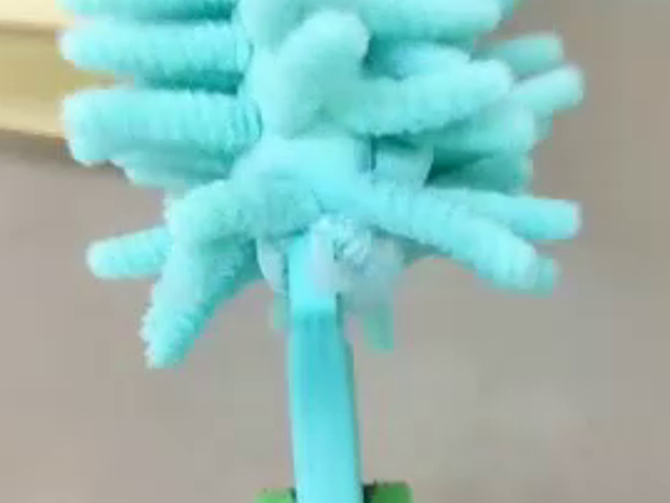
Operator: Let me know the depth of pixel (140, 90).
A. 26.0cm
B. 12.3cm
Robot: B.
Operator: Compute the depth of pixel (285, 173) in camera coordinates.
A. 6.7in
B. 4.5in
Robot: B.
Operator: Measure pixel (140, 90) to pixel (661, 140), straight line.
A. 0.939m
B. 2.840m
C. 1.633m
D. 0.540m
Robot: D.
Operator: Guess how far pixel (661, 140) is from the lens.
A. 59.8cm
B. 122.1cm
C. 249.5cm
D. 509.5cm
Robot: A.
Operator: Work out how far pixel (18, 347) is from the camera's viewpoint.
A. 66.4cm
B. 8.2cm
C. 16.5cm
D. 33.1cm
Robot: A.
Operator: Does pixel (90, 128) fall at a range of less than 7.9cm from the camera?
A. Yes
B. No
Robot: B.
